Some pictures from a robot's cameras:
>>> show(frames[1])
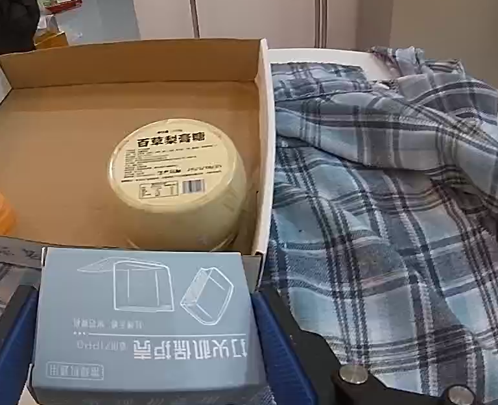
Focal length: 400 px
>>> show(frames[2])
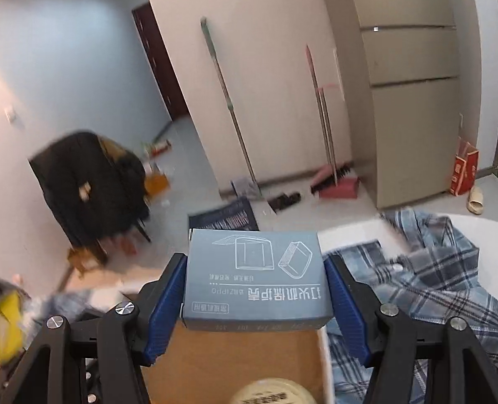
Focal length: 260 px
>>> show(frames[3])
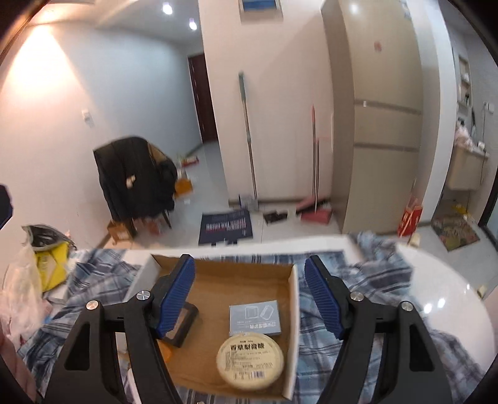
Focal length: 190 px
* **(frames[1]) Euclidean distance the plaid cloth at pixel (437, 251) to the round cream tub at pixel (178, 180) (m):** 0.16
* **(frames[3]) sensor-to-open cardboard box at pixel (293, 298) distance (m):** 0.22
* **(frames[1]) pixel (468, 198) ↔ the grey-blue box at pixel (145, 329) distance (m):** 0.22
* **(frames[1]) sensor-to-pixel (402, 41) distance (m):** 1.12
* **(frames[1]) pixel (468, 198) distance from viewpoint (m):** 0.24
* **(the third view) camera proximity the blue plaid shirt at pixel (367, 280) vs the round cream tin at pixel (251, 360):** round cream tin
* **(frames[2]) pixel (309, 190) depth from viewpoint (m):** 1.60
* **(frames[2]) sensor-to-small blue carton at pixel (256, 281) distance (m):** 0.10
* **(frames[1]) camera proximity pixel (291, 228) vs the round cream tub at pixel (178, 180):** round cream tub at pixel (178, 180)
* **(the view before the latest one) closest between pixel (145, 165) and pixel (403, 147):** pixel (403, 147)
